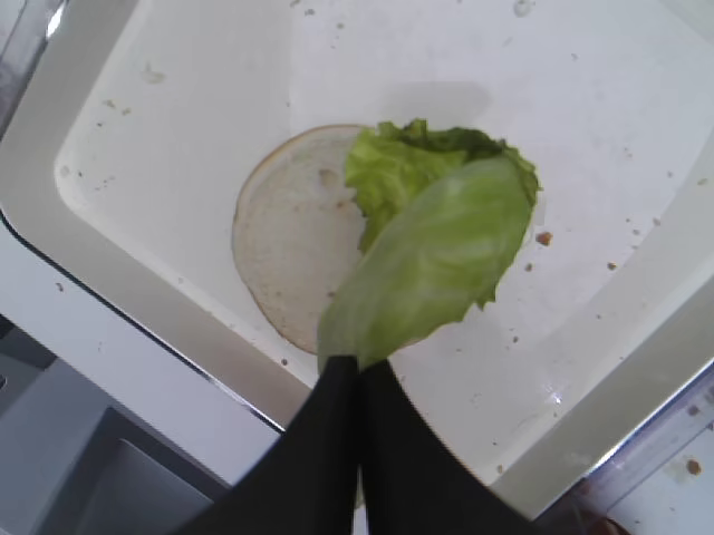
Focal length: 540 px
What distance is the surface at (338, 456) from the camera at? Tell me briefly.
The camera is 81 mm from the surface at (338, 456).

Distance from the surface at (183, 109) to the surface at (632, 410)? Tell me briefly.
The distance is about 209 mm.

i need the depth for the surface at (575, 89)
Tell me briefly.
The surface at (575, 89) sits about 196 mm away.

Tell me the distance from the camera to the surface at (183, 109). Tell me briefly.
It's about 218 mm away.

